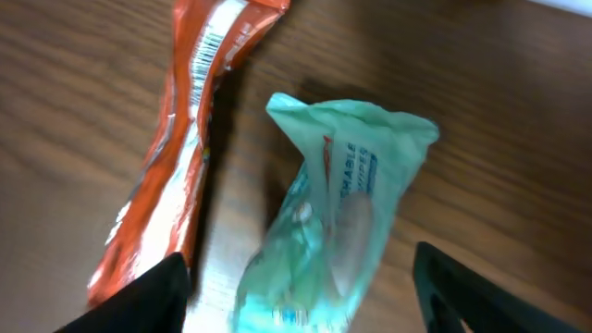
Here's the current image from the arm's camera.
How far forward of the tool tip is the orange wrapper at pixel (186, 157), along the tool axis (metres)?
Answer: 0.047
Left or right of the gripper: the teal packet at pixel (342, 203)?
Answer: right
